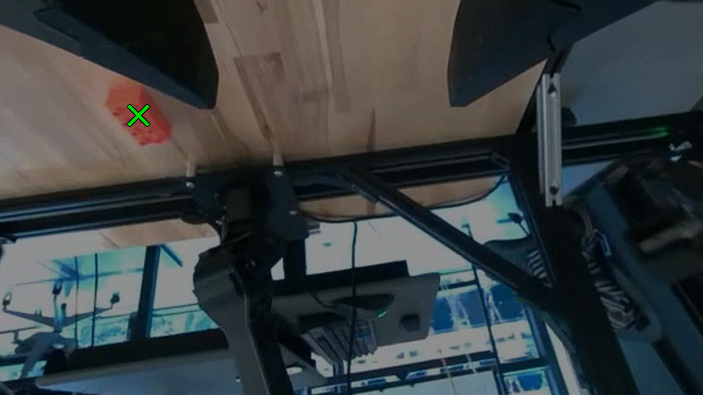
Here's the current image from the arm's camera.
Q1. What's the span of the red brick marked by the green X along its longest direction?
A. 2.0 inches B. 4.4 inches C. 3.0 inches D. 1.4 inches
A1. C.

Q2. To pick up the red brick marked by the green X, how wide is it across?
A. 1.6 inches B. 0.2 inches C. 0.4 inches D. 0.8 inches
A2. A.

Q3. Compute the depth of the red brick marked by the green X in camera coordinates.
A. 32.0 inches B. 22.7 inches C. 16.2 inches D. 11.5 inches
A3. C.

